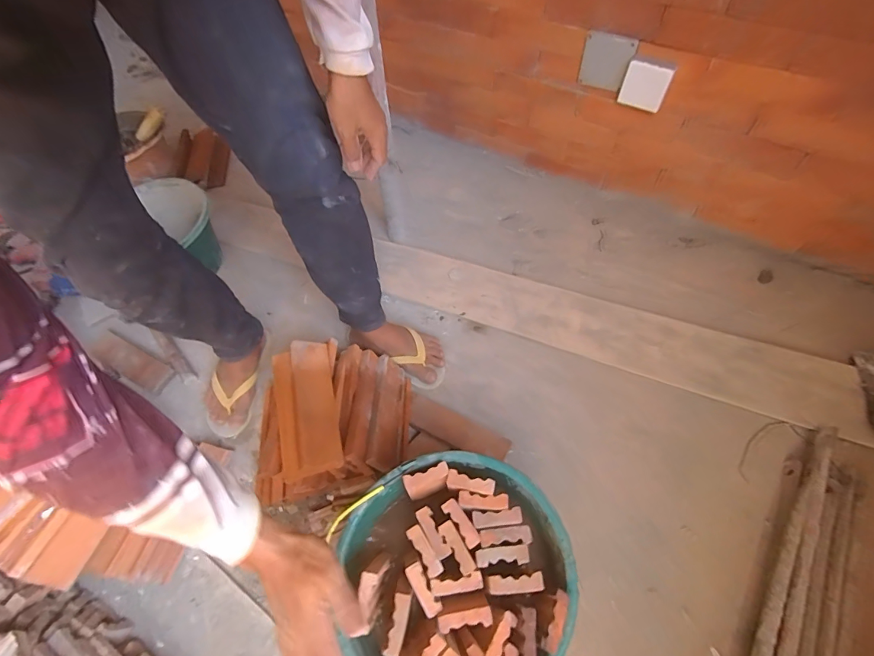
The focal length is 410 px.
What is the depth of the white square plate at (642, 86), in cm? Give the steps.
Edges: (653, 63), (638, 109)
Actual span ≈ 10.1 cm
Span in the image = √((653 - 638)² + (109 - 63)²) = 48 px
Depth = focal length · actual span / span in the image = 410 · 10.1 / 48 = 86.3 cm
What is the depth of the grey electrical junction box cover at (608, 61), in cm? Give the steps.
Edges: (614, 34), (600, 89)
Actual span ≈ 11.9 cm
Span in the image = √((614 - 600)² + (89 - 34)²) = 57 px
Depth = focal length · actual span / span in the image = 410 · 11.9 / 57 = 85.6 cm
